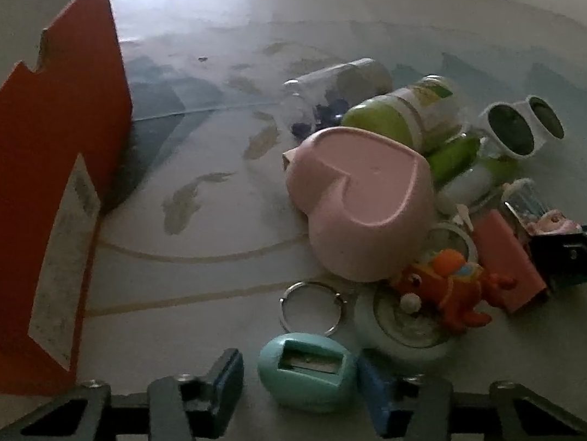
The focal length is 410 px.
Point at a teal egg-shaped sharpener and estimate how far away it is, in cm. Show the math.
Pixel: (306, 374)
Edges: (302, 410), (312, 334)
Span in pixels = √((312 − 302)² + (410 − 334)²) = 77 px
True span ≈ 3.0 cm
Depth = focal length × true span / span in pixels = 410 × 3.0 / 77 = 16.0 cm
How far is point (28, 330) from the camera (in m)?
0.125
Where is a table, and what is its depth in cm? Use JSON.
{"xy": [205, 60], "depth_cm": 30.9}
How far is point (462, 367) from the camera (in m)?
0.177
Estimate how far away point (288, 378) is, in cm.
15.0
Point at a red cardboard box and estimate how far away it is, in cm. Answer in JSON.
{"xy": [31, 203], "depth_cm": 13.1}
